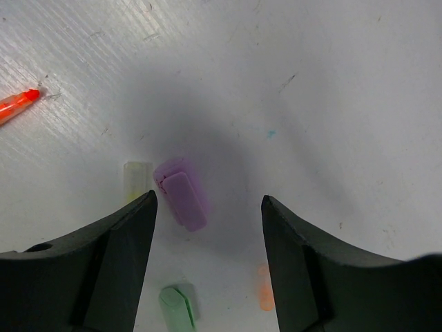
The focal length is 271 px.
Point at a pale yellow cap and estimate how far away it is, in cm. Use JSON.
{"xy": [137, 180], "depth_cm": 16.7}
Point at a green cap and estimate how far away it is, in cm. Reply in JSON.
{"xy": [178, 308], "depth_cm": 18.8}
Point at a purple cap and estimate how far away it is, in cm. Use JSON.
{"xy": [181, 192], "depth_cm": 16.0}
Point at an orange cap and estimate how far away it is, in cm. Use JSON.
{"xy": [264, 289], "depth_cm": 22.5}
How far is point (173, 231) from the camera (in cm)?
18.6
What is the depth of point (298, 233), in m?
0.091
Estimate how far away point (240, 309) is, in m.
0.227
